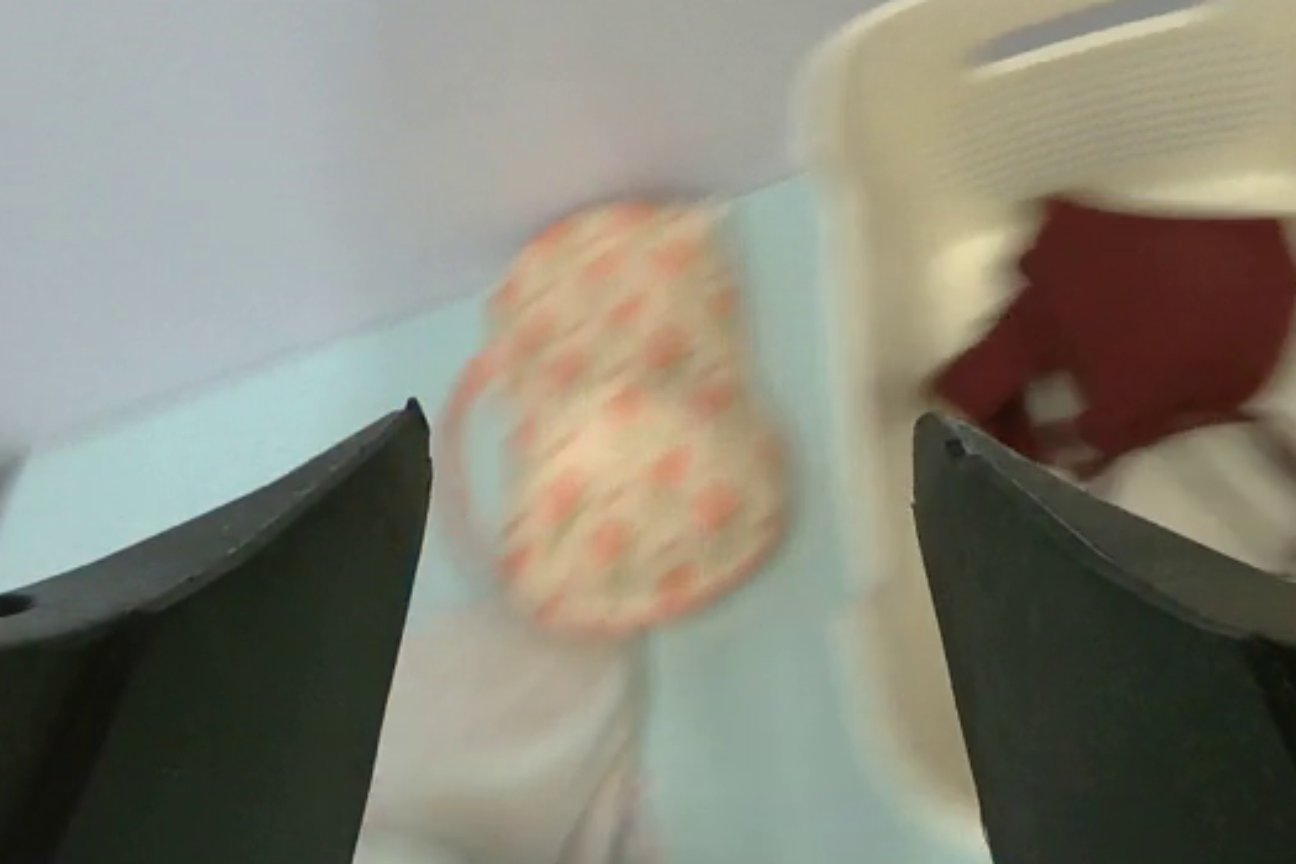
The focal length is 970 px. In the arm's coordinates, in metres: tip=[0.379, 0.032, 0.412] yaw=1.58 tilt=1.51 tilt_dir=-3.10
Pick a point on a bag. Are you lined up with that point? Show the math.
Bag: at (645, 460)
Where the gripper would land if lowered vertically: (1030, 815)
Error right in the image ≈ -0.177 m
Error up in the image ≈ 0.197 m
Image right, in the arm's axes = (cos(yaw), sin(yaw)) = (cos(1.58), sin(1.58)) = (-0.009, 1.000)
Image up, in the arm's axes = (-sin(yaw), cos(yaw)) = (-1.000, -0.009)
Move = error right × image right + error up × image up = -0.177 × (-0.009, 1.000) + 0.197 × (-1.000, -0.009) = (-0.195, -0.179) m
Target = tip + move = (0.379, 0.032) + (-0.195, -0.179) = (0.184, -0.147) m
Distance to move = √((-0.195)² + (-0.179)²) = 0.265 m
Lined up (within 0.02 m)? 0.265 ≥ 0.02, so no
